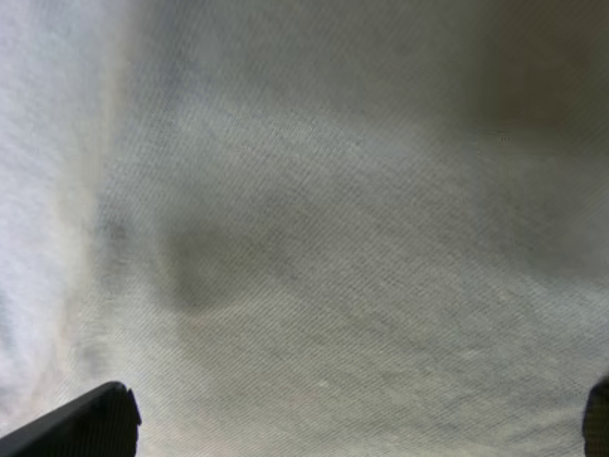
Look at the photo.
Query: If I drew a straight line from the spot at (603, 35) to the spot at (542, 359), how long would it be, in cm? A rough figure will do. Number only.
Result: 6
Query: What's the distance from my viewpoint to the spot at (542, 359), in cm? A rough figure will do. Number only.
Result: 9
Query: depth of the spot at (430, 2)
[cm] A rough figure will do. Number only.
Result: 7
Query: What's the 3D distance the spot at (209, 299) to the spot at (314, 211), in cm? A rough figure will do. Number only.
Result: 4
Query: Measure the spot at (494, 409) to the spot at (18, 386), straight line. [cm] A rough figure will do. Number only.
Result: 14
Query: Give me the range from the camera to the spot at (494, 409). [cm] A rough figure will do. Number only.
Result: 10
